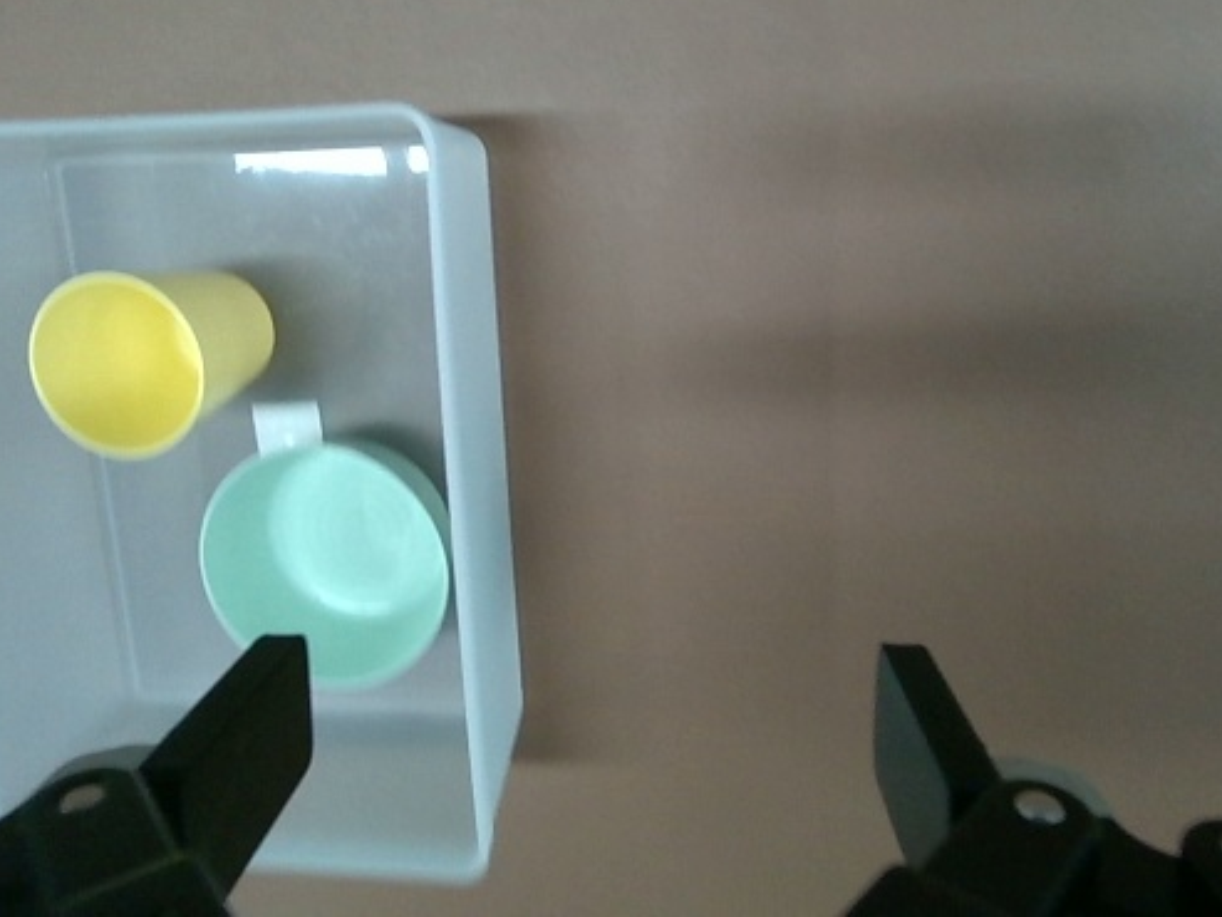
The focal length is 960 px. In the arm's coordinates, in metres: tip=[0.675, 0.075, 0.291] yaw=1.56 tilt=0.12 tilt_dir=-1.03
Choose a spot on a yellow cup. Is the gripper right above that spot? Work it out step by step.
Yellow cup: at (135, 358)
Spot straight below the gripper: (700, 369)
Gap right in the image ≈ -0.258 m
Gap up in the image ≈ 0.014 m
Image right, in the arm's axes = (cos(yaw), sin(yaw)) = (cos(1.56), sin(1.56)) = (0.011, 1.000)
Image up, in the arm's axes = (-sin(yaw), cos(yaw)) = (-1.000, 0.011)
Move = gap right × image right + gap up × image up = -0.258 × (0.011, 1.000) + 0.014 × (-1.000, 0.011) = (-0.017, -0.258) m
New position = tip + move = (0.675, 0.075) + (-0.017, -0.258) = (0.658, -0.183) m
Length of the move = √((-0.017)² + (-0.258)²) = 0.259 m
Lined up (within 0.02 m)? 0.259 ≥ 0.02, so no
